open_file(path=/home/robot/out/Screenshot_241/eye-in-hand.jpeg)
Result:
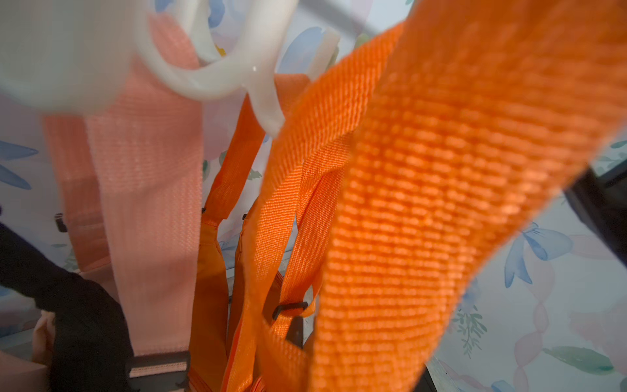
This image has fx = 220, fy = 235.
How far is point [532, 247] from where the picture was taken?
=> 47.6 centimetres
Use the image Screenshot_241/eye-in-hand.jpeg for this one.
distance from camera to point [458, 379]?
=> 61.4 centimetres
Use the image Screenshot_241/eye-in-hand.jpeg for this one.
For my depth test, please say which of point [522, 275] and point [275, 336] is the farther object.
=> point [522, 275]
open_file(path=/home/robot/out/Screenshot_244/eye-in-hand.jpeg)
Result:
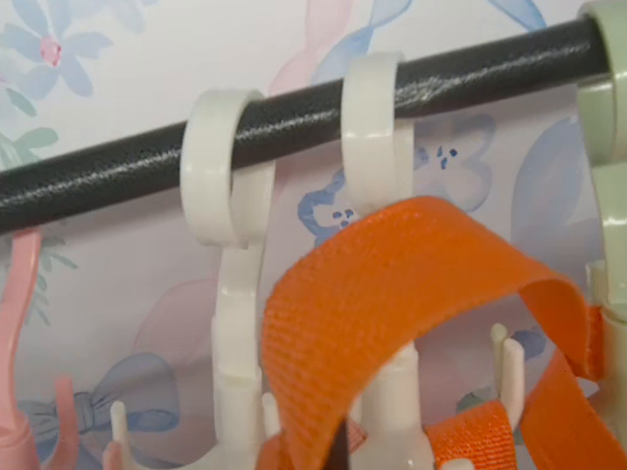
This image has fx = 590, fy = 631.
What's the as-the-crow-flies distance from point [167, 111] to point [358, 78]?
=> 21.3 centimetres
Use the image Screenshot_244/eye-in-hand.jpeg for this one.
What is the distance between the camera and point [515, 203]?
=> 40.1 centimetres
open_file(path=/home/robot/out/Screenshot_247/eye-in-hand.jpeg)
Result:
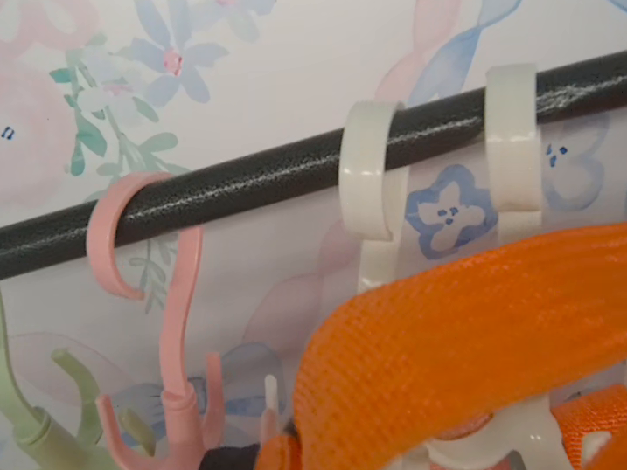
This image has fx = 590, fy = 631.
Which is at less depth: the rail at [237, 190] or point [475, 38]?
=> the rail at [237, 190]
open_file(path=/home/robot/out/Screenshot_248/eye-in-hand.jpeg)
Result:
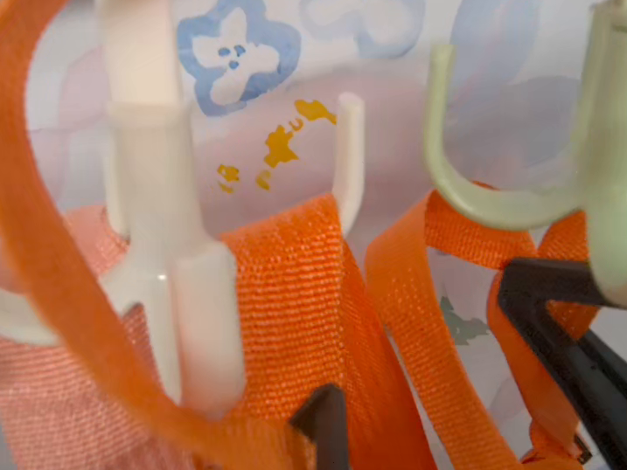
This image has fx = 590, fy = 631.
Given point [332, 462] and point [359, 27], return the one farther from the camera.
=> point [359, 27]
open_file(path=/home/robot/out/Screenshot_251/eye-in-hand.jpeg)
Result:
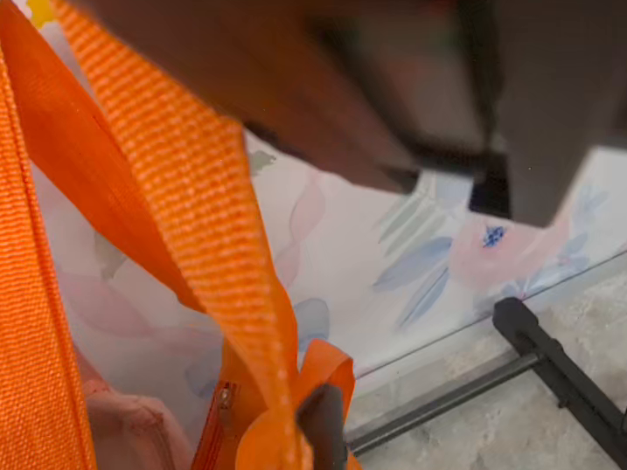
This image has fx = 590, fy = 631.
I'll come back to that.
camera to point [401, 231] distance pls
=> 53.9 centimetres
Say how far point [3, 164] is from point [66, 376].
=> 5.7 centimetres
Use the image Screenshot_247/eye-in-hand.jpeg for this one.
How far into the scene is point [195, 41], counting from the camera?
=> 34.7 centimetres
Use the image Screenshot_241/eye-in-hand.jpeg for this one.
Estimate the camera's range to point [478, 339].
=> 56.9 centimetres
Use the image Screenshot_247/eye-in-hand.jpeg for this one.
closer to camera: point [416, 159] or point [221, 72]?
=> point [416, 159]
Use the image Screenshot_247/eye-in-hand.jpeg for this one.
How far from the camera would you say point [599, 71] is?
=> 17.2 centimetres
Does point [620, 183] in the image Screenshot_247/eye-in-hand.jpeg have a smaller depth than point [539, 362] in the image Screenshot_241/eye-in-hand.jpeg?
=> yes
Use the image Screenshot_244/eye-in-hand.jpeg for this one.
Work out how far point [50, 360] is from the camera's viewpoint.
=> 38.5 centimetres
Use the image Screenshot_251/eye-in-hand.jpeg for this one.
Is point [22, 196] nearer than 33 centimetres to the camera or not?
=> yes
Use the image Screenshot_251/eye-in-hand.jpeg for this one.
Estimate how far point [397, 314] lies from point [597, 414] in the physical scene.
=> 18.3 centimetres
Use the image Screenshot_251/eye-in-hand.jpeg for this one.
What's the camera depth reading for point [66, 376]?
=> 15.9 centimetres
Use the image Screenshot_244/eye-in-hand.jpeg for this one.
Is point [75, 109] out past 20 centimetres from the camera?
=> yes
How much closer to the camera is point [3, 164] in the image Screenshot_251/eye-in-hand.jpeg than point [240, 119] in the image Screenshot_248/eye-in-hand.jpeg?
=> 16.1 centimetres
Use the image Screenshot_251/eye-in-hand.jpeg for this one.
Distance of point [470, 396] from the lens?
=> 56.2 centimetres
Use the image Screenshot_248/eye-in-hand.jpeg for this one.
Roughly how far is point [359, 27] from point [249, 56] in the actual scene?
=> 5.7 centimetres
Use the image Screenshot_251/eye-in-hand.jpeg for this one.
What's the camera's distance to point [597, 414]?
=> 52.9 centimetres
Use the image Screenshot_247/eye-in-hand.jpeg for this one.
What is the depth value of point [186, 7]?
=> 33.9 centimetres
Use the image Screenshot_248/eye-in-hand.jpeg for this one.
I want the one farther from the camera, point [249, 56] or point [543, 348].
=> point [249, 56]
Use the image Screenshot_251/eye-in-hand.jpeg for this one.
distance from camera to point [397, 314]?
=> 59.9 centimetres
